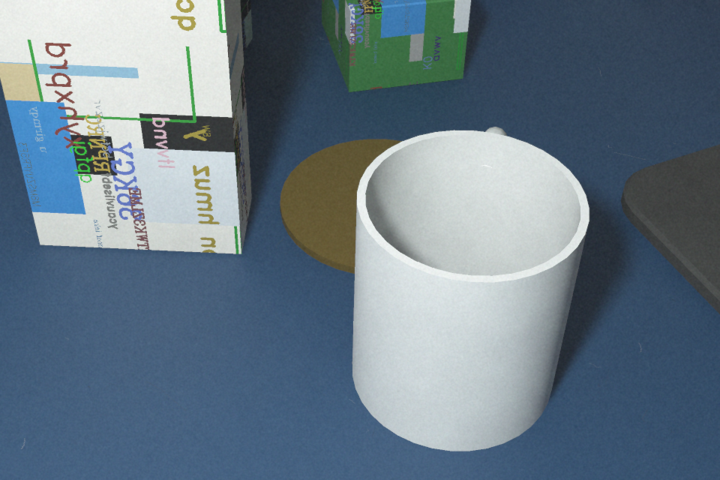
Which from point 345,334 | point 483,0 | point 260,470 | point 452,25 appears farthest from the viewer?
point 483,0

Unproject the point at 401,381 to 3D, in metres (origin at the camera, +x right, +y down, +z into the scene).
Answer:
(0.015, 0.052, 0.403)

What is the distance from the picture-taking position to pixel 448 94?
0.593 metres

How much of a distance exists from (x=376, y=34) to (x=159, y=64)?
0.171 metres

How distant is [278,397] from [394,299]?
0.277ft

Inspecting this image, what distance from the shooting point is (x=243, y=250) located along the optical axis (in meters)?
0.499

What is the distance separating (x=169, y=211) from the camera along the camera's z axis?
48.1 cm

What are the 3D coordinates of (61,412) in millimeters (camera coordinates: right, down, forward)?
(-117, 68, 429)

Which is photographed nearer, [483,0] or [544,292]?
[544,292]

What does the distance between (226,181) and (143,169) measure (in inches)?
1.39

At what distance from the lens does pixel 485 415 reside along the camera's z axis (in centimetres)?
40.7

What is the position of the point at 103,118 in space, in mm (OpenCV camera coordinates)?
(-105, -49, 448)

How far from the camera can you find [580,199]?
390 mm

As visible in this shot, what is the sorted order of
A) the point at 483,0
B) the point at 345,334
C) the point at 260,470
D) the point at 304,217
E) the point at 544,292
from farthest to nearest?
the point at 483,0
the point at 304,217
the point at 345,334
the point at 260,470
the point at 544,292

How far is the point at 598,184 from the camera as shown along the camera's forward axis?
540mm

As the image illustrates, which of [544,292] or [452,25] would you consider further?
[452,25]

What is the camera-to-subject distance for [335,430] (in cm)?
42.6

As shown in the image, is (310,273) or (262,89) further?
(262,89)

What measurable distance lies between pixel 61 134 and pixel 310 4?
0.244 m

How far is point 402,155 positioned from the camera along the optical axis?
41.2 cm

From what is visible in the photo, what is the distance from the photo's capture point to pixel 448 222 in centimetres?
44.6

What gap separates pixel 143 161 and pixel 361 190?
11.7 centimetres

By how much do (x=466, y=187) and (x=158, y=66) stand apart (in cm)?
13.0
